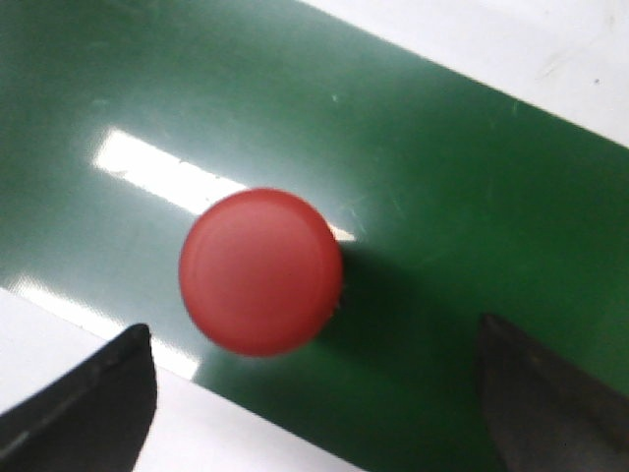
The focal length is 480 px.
**From where this photo was taken, how far away is the point at (442,424)?
(1) 0.174 metres
(2) 0.108 metres**
(1) 0.174 metres

**From where the camera stands, is the point at (1,398) or the point at (111,164) closer?
(1) the point at (1,398)
(2) the point at (111,164)**
(2) the point at (111,164)

**Please report the distance between the lens and the point at (53,302).
(1) 0.180 metres
(2) 0.126 metres
(3) 0.088 metres**
(1) 0.180 metres

**Does the point at (4,342) appear closer to the camera than the point at (423,417) in this picture?
(1) No
(2) Yes**
(1) No

**What distance separates the point at (541,221) from the camera?
(1) 0.756 metres
(2) 0.179 metres
(3) 0.368 metres**
(2) 0.179 metres

